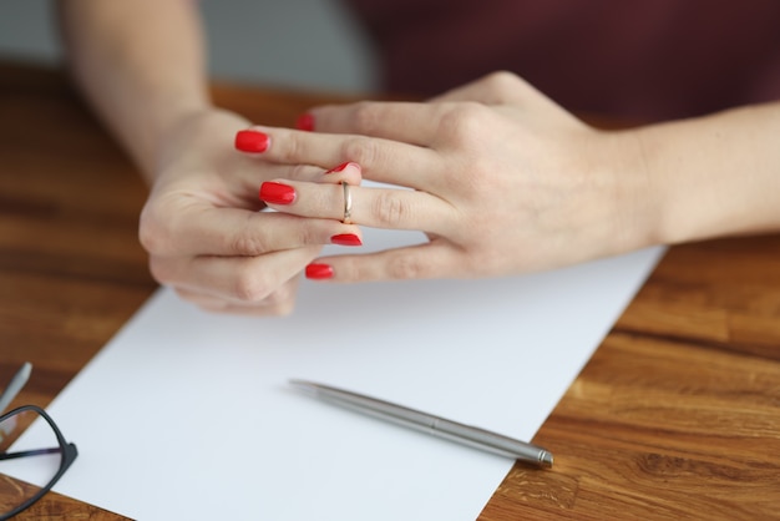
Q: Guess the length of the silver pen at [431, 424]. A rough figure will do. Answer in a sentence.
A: The longest visible dimension of the silver pen at [431, 424] is 12 cm.
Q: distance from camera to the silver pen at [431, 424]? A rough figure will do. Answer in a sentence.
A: Along the camera's viewing axis, the silver pen at [431, 424] is 63 cm out.
